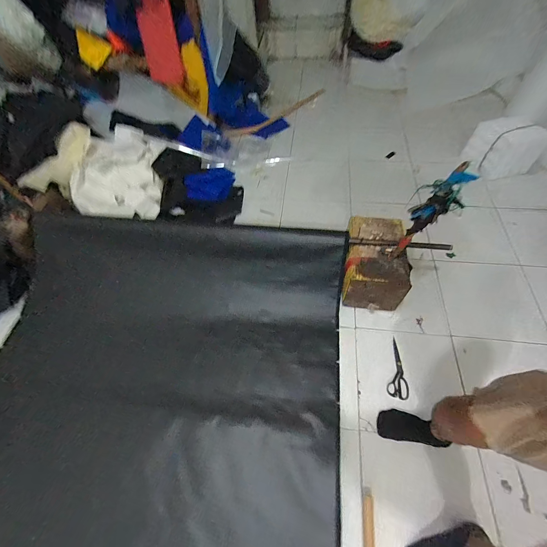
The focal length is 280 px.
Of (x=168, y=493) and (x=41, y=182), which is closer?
(x=168, y=493)

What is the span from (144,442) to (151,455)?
5.4cm

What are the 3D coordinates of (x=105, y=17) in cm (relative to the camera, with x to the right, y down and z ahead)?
(-87.9, -133.4, 145.3)

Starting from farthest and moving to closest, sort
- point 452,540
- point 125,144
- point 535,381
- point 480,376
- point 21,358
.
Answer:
point 125,144 > point 21,358 > point 480,376 > point 452,540 > point 535,381

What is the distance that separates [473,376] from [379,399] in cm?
38.2

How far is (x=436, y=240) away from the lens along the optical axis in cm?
144.6

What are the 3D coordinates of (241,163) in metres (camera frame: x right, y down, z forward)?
(-0.220, -0.751, 1.909)

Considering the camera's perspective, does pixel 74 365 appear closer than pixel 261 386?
No

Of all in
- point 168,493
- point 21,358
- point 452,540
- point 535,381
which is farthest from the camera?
point 21,358

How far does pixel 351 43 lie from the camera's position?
88.77 inches

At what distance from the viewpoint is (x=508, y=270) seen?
1381mm

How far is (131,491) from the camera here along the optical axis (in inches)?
38.08

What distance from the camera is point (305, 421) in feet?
3.395

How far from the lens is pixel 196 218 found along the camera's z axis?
5.483 ft

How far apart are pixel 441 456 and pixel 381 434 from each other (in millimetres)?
192

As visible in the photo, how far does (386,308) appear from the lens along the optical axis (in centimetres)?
125.1

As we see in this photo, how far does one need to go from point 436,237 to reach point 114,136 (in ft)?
6.456

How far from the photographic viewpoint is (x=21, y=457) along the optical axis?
3.879ft

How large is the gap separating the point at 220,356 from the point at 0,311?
1.123 metres

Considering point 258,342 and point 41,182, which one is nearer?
point 258,342

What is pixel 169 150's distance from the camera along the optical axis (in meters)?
1.775

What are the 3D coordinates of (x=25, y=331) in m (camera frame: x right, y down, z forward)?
(-1.200, 0.282, 1.350)

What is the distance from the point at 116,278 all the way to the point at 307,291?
1.027 metres
